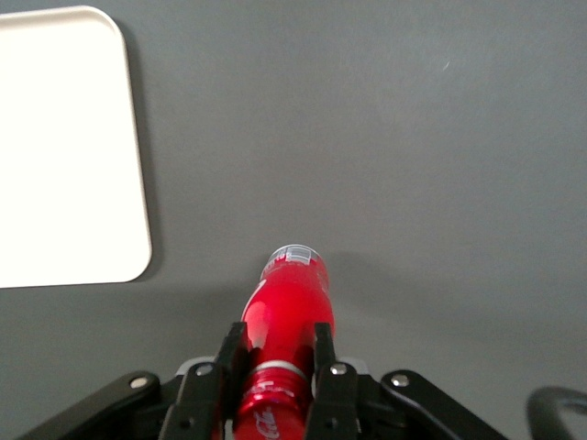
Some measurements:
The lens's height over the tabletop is 354 millimeters.
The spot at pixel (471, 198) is 0 millimeters above the tabletop.
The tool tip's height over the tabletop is 209 millimeters.
